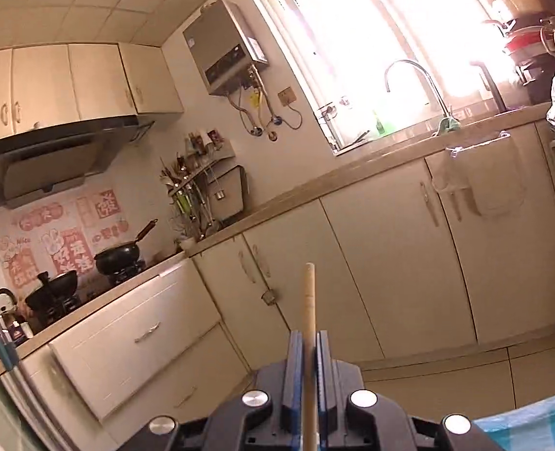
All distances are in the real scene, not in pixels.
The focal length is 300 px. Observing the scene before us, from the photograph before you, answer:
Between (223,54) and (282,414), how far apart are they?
5.638 ft

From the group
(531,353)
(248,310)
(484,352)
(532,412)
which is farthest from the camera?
(248,310)

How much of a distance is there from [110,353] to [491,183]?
4.279 feet

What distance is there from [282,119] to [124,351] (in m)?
1.34

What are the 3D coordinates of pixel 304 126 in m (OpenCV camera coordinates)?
(0.134, -0.523, 1.510)

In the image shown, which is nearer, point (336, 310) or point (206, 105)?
point (336, 310)

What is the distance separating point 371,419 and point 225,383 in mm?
1446

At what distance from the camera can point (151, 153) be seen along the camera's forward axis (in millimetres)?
1940

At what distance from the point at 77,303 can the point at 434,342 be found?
148.5 centimetres

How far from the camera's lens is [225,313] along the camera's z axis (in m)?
1.38

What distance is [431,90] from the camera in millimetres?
1179

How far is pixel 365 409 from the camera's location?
0.07 metres

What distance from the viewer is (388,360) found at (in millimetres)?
1021

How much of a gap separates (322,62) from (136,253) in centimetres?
138.0

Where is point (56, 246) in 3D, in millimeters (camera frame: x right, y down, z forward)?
(-1243, 61, 1335)

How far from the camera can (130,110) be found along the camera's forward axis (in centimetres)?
153.4

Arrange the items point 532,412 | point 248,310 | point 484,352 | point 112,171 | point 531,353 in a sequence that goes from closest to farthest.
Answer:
1. point 532,412
2. point 531,353
3. point 484,352
4. point 248,310
5. point 112,171

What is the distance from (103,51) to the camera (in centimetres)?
144.0

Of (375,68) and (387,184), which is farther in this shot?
(375,68)

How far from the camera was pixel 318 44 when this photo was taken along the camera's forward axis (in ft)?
4.61

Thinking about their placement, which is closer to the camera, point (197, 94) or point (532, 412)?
point (532, 412)

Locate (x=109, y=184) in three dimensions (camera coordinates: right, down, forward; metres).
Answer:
(-1.094, -0.295, 1.718)

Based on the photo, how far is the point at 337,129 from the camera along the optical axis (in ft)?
4.85
